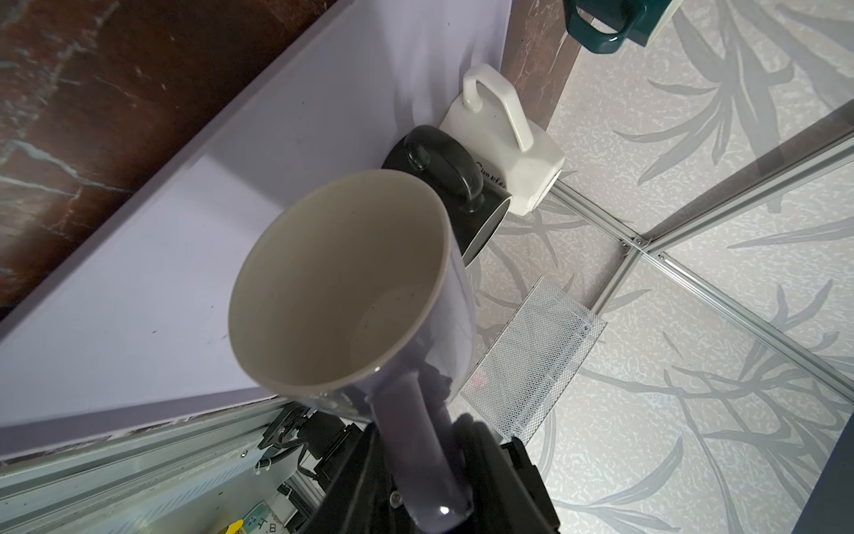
Relative to the camera, the mug @ (638, 17) sits at a depth of 21.9 centimeters.
The side-to-side move that centers the gripper on the mug @ (638, 17) is 15.9 centimeters right.
